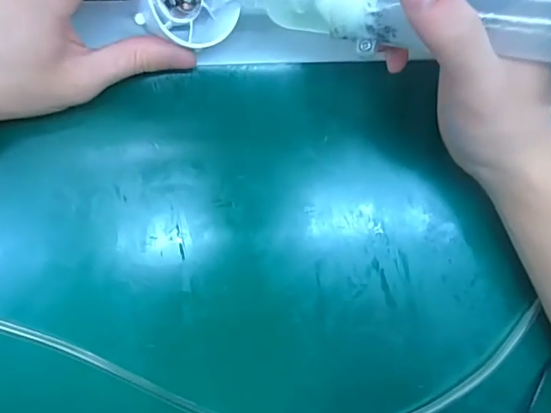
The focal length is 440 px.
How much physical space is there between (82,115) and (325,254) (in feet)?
0.543

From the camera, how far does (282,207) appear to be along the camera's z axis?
280 mm

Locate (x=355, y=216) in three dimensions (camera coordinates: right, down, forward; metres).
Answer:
(0.050, 0.007, 0.278)

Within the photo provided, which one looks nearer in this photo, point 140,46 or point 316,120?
point 140,46

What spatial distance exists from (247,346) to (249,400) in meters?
0.032

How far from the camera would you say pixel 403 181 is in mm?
281

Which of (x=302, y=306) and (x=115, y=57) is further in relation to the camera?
(x=302, y=306)

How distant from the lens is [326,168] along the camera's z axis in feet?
0.913

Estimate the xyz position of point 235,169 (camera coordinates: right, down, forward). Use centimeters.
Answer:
(-2.5, -2.3, 27.6)

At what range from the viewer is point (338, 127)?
0.275 m

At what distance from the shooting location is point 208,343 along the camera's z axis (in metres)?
0.271

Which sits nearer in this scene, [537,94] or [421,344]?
[537,94]

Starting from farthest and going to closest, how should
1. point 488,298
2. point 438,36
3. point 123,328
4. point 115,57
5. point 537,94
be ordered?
point 488,298
point 123,328
point 115,57
point 537,94
point 438,36

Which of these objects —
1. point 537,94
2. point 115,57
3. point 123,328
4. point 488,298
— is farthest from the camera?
point 488,298

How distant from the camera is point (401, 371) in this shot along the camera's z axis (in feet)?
0.911

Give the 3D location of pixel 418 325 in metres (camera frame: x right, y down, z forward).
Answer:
(0.091, 0.076, 0.283)

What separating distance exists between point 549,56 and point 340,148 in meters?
0.113

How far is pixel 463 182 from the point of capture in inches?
11.11

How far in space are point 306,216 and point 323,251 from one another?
0.96 inches

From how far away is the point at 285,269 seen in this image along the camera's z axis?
27.9cm

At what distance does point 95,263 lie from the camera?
0.262 metres

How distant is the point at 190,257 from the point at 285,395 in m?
0.103

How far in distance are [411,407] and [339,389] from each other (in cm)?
4.7
